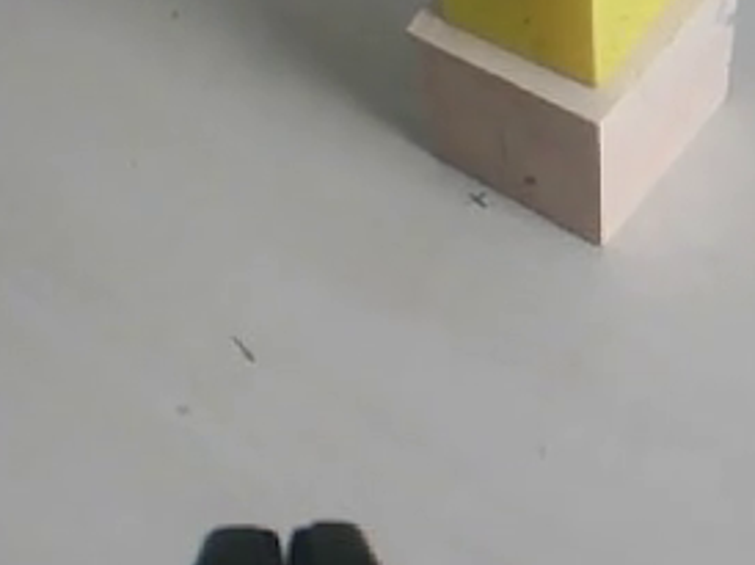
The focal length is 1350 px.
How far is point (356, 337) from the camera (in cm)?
49.9
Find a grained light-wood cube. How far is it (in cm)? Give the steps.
Pixel: (577, 152)
Opposite edges: (434, 144), (728, 79)
Size in pixels = sqrt((728 - 434)^2 + (144 - 79)^2) = 301 px
Physical size: about 10.8 cm
Distance from the camera = focal length * physical size / size in pixels = 1350 * 10.8 / 301 = 48.4 cm
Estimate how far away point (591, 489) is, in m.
0.45
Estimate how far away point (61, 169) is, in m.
0.57
